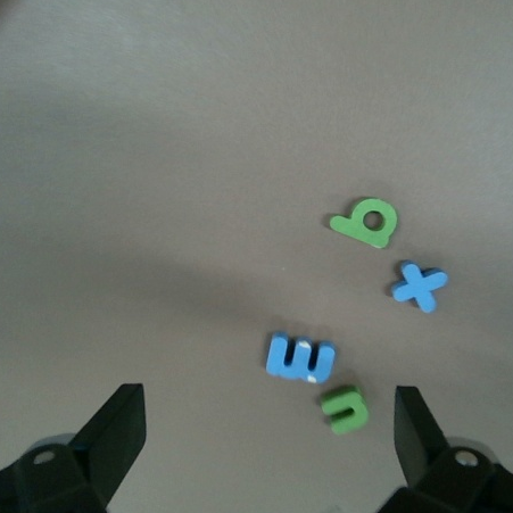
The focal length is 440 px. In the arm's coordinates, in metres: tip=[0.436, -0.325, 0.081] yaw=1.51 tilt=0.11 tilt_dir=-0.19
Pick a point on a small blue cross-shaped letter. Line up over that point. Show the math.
Small blue cross-shaped letter: pixel (419, 286)
Where the gripper would land: (281, 325)
Offset right in the image ≈ 0.076 m
Offset up in the image ≈ 0.025 m
Image right, in the arm's axes = (cos(yaw), sin(yaw)) = (cos(1.51), sin(1.51)) = (0.061, 0.998)
Image up, in the arm's axes = (-sin(yaw), cos(yaw)) = (-0.998, 0.061)
Move = offset right × image right + offset up × image up = 0.076 × (0.061, 0.998) + 0.025 × (-0.998, 0.061) = (-0.020, 0.077) m
Goal = tip + move = (0.436, -0.325) + (-0.020, 0.077) = (0.416, -0.248) m
Distance to move = √((-0.020)² + 0.077²) = 0.080 m
Lined up before the move (within 0.02 m)? 0.080 ≥ 0.02, so no
